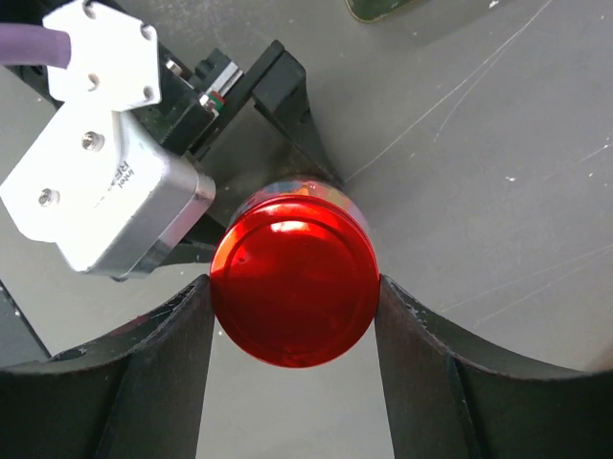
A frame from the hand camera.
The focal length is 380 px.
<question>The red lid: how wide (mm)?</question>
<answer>61mm</answer>
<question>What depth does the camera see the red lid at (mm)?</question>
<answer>134mm</answer>
